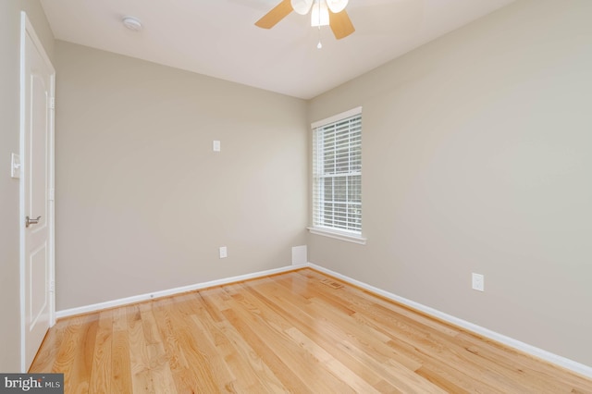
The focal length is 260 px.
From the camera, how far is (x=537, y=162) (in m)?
1.81

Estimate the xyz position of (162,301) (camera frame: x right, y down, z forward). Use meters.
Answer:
(-1.41, 1.11, 2.72)

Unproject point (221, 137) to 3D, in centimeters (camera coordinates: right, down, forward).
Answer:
(-92, -74, 319)

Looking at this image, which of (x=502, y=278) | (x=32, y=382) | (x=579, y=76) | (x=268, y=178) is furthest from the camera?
(x=268, y=178)

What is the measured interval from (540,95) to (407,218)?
1358 millimetres

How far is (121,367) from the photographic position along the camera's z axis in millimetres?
1708

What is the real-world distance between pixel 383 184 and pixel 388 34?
4.66ft

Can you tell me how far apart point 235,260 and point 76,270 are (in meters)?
1.57

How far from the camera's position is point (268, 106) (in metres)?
3.57

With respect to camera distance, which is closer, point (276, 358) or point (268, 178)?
point (276, 358)

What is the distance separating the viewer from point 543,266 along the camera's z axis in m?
1.79

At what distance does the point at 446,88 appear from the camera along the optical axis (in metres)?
2.27

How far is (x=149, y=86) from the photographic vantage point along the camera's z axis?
9.03 feet

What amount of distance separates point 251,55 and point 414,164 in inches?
77.7

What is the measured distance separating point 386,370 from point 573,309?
1.28m

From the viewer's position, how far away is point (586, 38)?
5.29 feet

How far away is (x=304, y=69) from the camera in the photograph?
9.70 feet

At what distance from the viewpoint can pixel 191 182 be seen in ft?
9.84

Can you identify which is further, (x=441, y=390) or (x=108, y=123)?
(x=108, y=123)

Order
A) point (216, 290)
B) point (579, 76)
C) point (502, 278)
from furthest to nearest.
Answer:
1. point (216, 290)
2. point (502, 278)
3. point (579, 76)

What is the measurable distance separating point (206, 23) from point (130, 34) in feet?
2.43

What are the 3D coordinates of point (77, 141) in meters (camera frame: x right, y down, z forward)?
(-2.05, -0.52, 2.42)

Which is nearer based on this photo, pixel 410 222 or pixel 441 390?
pixel 441 390
